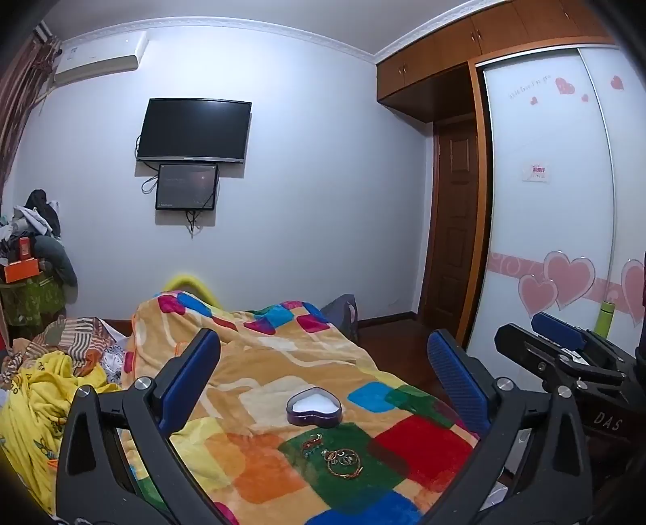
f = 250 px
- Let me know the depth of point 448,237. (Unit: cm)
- About 202.4 cm.
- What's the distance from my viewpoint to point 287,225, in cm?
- About 172.6 cm.
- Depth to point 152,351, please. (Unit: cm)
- About 57.7 cm.
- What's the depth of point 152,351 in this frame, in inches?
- About 22.7 in.
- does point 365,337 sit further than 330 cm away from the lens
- Nope.
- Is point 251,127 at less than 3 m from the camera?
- Yep.
